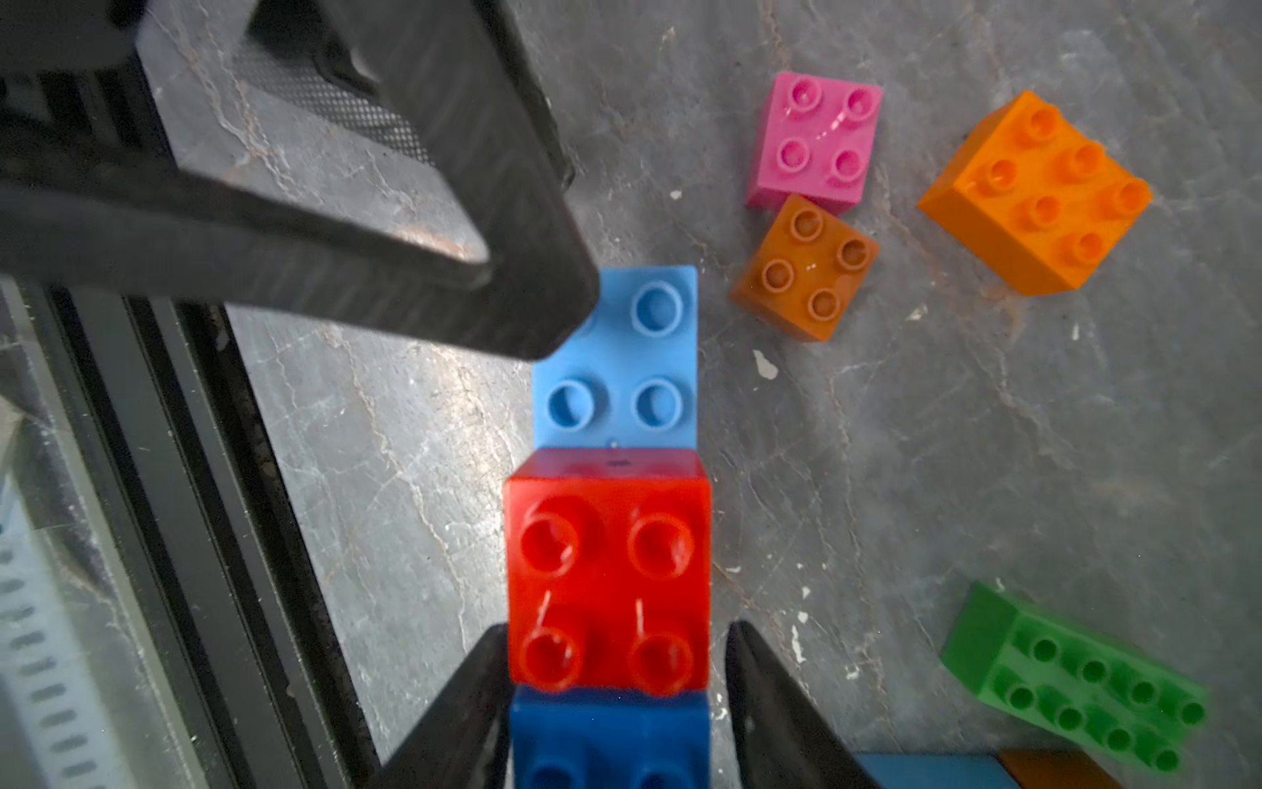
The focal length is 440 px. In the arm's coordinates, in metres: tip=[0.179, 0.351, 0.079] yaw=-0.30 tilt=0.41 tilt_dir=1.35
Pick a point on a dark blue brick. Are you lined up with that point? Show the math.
Dark blue brick: at (608, 738)
Where the gripper would land: (621, 645)
Offset right in the picture ≈ -0.001 m
Offset up in the picture ≈ 0.000 m
Picture right, in the arm's axes = (cos(yaw), sin(yaw)) = (cos(-0.30), sin(-0.30)) = (0.955, -0.296)
Picture up, in the arm's axes = (-sin(yaw), cos(yaw)) = (0.296, 0.955)
Move = offset right * picture right + offset up * picture up = -0.001 * (0.955, -0.296) + 0.000 * (0.296, 0.955) = (-0.001, 0.000) m
Goal = tip + move = (0.179, 0.351) + (-0.001, 0.000) = (0.178, 0.351) m
Length of the move = sqrt((-0.001)^2 + 0.000^2) = 0.001 m
Lined up (within 0.02 m)? 0.001 < 0.02, so yes
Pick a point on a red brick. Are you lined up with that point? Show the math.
Red brick: at (608, 567)
Where the gripper would land: (621, 645)
Offset right in the picture ≈ -0.002 m
Offset up in the picture ≈ 0.026 m
Picture right, in the arm's axes = (cos(yaw), sin(yaw)) = (cos(-0.30), sin(-0.30)) = (0.955, -0.296)
Picture up, in the arm's axes = (-sin(yaw), cos(yaw)) = (0.296, 0.955)
Move = offset right * picture right + offset up * picture up = -0.002 * (0.955, -0.296) + 0.026 * (0.296, 0.955) = (0.006, 0.025) m
Goal = tip + move = (0.179, 0.351) + (0.006, 0.025) = (0.185, 0.376) m
Length of the move = sqrt(0.006^2 + 0.025^2) = 0.026 m
Lined up (within 0.02 m)? 0.026 >= 0.02, so no
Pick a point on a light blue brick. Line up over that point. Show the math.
Light blue brick: at (615, 362)
Where the gripper would land: (621, 645)
Offset right in the picture ≈ -0.002 m
Offset up in the picture ≈ 0.057 m
Picture right, in the arm's axes = (cos(yaw), sin(yaw)) = (cos(-0.30), sin(-0.30)) = (0.955, -0.296)
Picture up, in the arm's axes = (-sin(yaw), cos(yaw)) = (0.296, 0.955)
Move = offset right * picture right + offset up * picture up = -0.002 * (0.955, -0.296) + 0.057 * (0.296, 0.955) = (0.015, 0.055) m
Goal = tip + move = (0.179, 0.351) + (0.015, 0.055) = (0.194, 0.406) m
Length of the move = sqrt(0.015^2 + 0.055^2) = 0.057 m
Lined up before the move (within 0.02 m)? 0.057 >= 0.02, so no
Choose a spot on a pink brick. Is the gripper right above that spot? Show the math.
Pink brick: at (812, 143)
Where the gripper would land: (621, 645)
Offset right in the picture ≈ 0.054 m
Offset up in the picture ≈ 0.119 m
Picture right, in the arm's axes = (cos(yaw), sin(yaw)) = (cos(-0.30), sin(-0.30)) = (0.955, -0.296)
Picture up, in the arm's axes = (-sin(yaw), cos(yaw)) = (0.296, 0.955)
Move = offset right * picture right + offset up * picture up = 0.054 * (0.955, -0.296) + 0.119 * (0.296, 0.955) = (0.087, 0.098) m
Goal = tip + move = (0.179, 0.351) + (0.087, 0.098) = (0.266, 0.449) m
Length of the move = sqrt(0.087^2 + 0.098^2) = 0.131 m
Lined up (within 0.02 m)? 0.131 >= 0.02, so no
